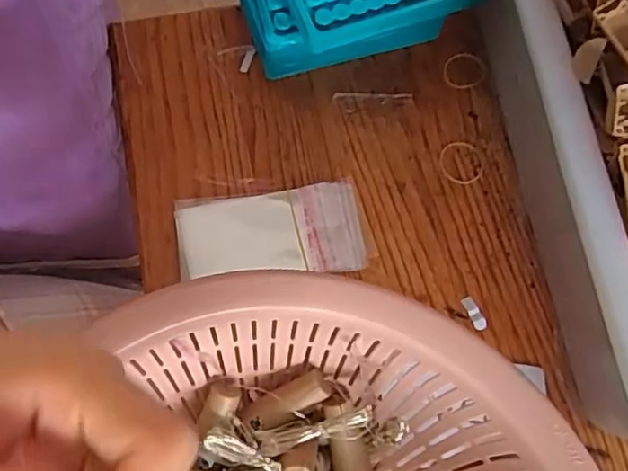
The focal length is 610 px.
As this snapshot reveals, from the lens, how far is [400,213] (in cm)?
41.7

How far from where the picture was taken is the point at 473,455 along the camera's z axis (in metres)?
0.310

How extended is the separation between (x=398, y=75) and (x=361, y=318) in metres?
0.231

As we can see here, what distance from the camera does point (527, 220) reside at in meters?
0.422

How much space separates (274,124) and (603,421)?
0.280m

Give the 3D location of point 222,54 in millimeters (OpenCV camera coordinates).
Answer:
(-66, -130, 439)

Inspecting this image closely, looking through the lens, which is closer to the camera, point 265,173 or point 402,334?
point 402,334

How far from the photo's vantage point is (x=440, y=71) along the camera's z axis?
451 millimetres

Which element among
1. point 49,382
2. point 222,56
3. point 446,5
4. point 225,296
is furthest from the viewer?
point 222,56

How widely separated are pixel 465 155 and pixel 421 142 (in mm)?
31

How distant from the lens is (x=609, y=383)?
0.385 m

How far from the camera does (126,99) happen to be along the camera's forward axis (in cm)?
42.7

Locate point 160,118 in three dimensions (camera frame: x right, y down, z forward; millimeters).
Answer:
(-108, -82, 425)

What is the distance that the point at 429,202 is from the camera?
42.1 centimetres

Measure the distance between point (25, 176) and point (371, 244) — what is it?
0.738 feet

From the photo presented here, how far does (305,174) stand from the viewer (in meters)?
0.417

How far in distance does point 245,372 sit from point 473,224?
0.611 feet

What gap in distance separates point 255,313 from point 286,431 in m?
0.079

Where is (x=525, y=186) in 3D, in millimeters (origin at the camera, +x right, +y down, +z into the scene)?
(144, -33, 430)

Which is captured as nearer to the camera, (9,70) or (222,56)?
(9,70)

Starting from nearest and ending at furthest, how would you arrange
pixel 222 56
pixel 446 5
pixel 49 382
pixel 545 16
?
pixel 49 382
pixel 545 16
pixel 446 5
pixel 222 56

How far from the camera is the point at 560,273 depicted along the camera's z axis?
0.409 meters
